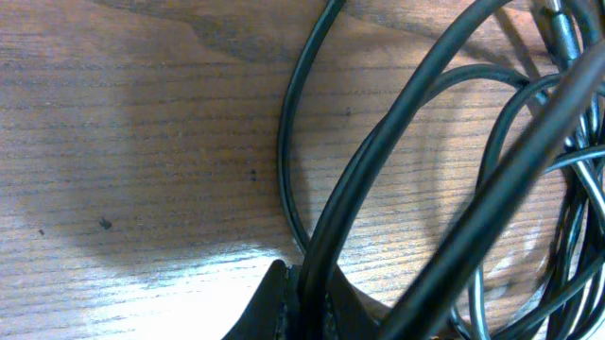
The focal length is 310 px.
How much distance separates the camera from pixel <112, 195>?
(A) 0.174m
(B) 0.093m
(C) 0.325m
(B) 0.093m
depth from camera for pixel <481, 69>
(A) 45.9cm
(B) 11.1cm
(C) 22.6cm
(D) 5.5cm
(B) 11.1cm
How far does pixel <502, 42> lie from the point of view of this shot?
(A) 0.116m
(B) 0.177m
(A) 0.116m
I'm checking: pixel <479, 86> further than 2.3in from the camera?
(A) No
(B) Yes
(B) Yes
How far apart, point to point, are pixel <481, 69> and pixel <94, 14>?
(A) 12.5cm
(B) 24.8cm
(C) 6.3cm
(A) 12.5cm
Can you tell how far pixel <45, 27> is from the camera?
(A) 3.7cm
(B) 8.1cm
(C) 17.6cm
(B) 8.1cm
